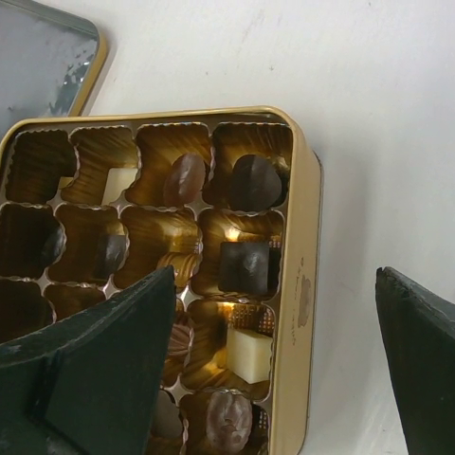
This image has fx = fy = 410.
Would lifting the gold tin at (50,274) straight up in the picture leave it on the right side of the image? no
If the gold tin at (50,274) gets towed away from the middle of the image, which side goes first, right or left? left
